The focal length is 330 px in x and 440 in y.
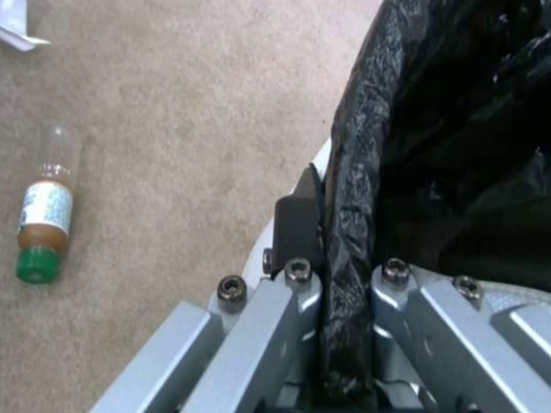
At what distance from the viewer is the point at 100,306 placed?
43.9 cm

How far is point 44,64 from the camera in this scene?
564 millimetres

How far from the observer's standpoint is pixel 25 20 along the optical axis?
0.548 meters

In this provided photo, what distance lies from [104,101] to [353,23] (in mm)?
728

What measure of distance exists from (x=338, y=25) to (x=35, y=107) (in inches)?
29.60

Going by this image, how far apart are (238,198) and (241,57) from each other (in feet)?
0.947

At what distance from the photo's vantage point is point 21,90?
0.530 m

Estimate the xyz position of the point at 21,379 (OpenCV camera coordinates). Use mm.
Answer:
(-277, 142, 383)

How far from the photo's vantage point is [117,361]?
41.9 cm

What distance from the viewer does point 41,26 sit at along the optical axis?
0.595 meters

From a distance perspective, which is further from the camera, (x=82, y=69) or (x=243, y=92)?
(x=243, y=92)

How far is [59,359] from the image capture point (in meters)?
0.402

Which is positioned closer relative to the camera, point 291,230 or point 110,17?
point 291,230

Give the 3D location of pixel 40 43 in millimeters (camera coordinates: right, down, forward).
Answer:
(-380, -199, 552)

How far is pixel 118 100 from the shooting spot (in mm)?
582

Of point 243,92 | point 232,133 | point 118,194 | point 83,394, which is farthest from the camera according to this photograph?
point 243,92

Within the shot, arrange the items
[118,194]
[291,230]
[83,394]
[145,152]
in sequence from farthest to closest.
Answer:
[145,152] > [118,194] > [83,394] > [291,230]

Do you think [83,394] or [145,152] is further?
[145,152]

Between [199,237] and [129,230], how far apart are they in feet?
0.320

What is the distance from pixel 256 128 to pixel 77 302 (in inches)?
14.72

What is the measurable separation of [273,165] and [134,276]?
28.6cm

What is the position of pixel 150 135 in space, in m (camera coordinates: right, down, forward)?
(-0.211, -0.091, 0.574)

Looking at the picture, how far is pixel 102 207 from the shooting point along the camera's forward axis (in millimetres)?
495
